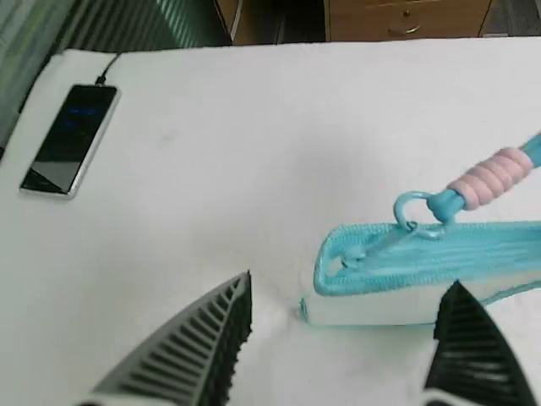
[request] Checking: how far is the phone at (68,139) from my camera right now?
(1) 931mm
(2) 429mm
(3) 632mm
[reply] 2
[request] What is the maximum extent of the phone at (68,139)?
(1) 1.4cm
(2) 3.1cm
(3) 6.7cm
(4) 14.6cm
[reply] 4
